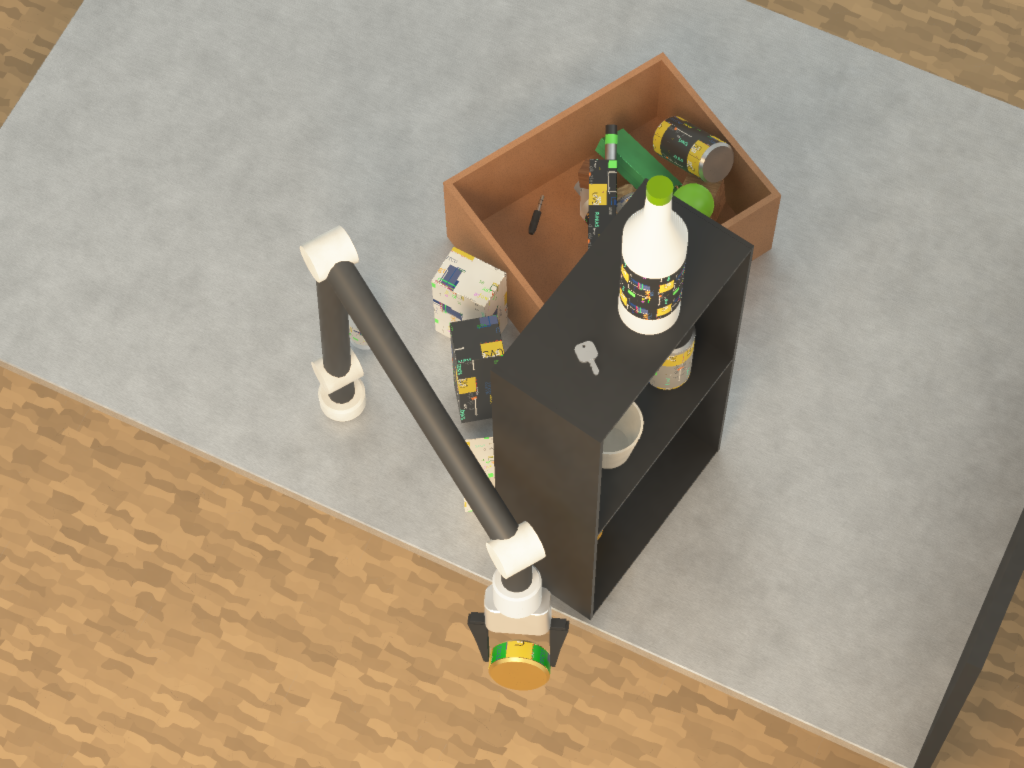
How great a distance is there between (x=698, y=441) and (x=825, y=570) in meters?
0.27

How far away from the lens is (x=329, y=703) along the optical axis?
13.591ft

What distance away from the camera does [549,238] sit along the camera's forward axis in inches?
149.91

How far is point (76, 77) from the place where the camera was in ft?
12.93

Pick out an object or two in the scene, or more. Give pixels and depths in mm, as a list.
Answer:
- box [468,291]: 3586 mm
- bottle [653,262]: 2855 mm

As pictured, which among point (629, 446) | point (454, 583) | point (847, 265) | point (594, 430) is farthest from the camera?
point (454, 583)

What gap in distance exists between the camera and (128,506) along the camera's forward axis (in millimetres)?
4295

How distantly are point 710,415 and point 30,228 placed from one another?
1.10 m

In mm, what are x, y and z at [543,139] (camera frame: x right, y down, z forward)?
(47, -368, 3722)

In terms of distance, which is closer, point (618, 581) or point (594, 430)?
point (594, 430)

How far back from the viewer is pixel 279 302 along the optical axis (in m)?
3.77

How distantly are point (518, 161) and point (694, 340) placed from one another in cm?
59.5

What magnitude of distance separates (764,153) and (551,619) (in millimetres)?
943

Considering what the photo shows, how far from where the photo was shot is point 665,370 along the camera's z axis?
3.29 m

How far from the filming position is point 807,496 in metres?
3.63

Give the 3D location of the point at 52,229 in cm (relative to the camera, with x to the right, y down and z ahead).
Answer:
(-71.1, -23.9, 382.6)

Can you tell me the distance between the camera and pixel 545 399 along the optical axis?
299.1 cm

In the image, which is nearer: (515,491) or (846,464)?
(515,491)
